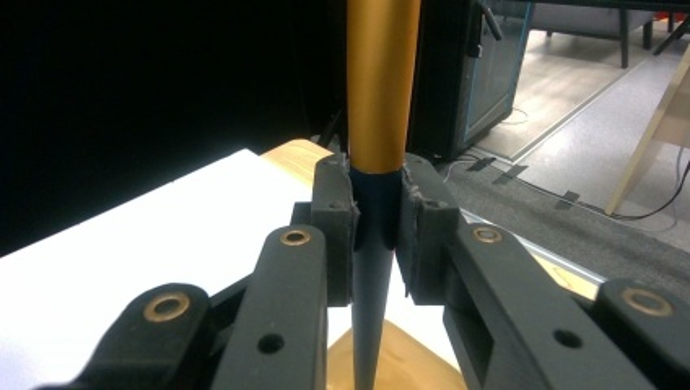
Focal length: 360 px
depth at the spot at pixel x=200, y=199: 47.3 centimeters
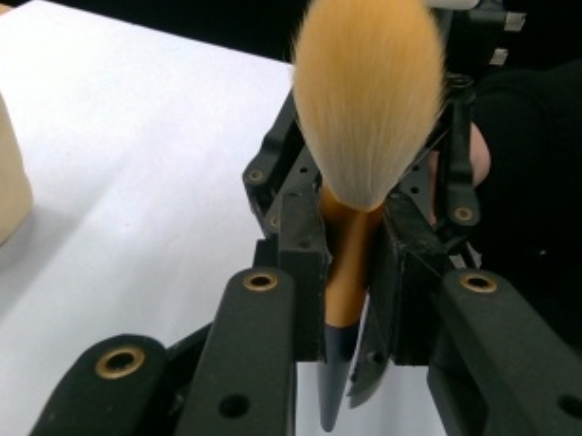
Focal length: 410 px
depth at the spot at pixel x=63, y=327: 23.5 centimeters
